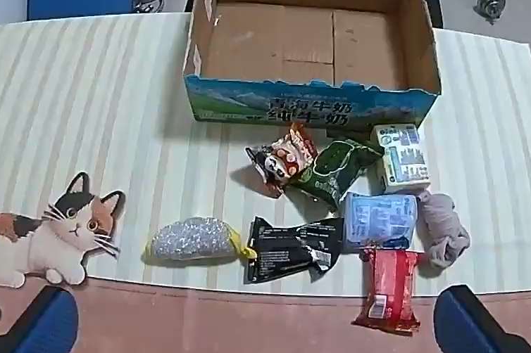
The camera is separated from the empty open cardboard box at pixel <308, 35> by 69 cm.
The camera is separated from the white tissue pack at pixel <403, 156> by 56 cm.
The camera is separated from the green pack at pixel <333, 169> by 54 cm.
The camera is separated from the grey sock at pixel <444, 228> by 52 cm.
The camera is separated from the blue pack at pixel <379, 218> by 53 cm.
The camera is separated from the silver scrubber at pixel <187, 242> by 52 cm.
